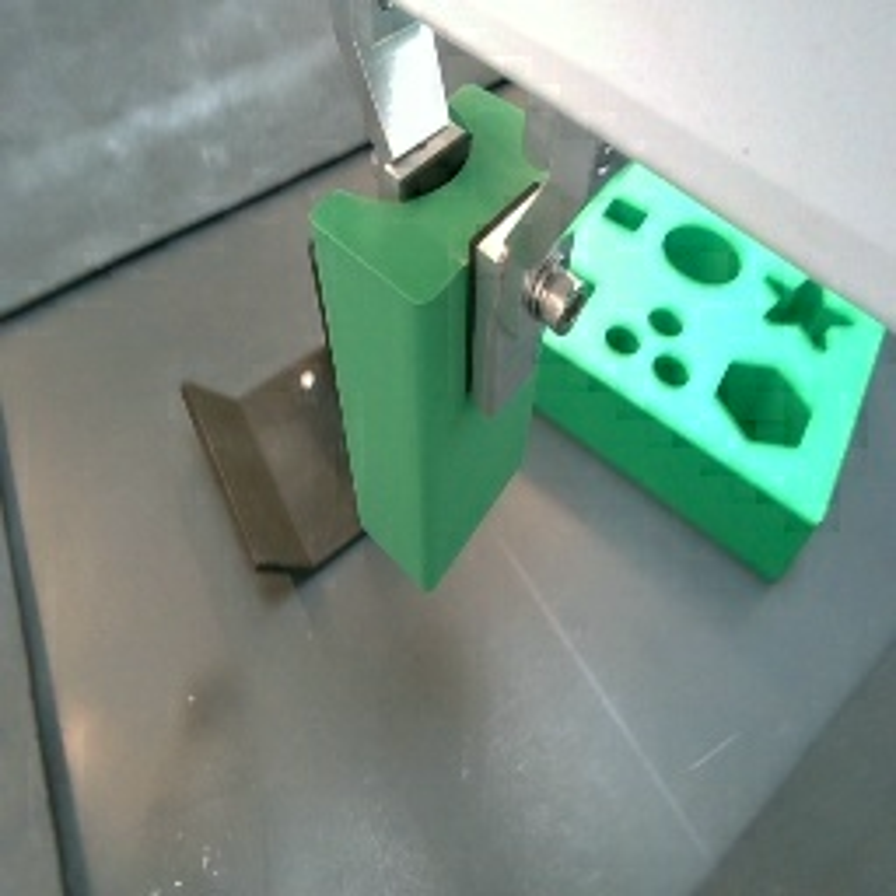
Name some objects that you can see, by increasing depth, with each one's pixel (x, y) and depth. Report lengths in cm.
1. green shape sorter block: [428, 467], 15.3 cm
2. green shape sorter block: [708, 369], 32.2 cm
3. dark metal bracket: [278, 456], 35.4 cm

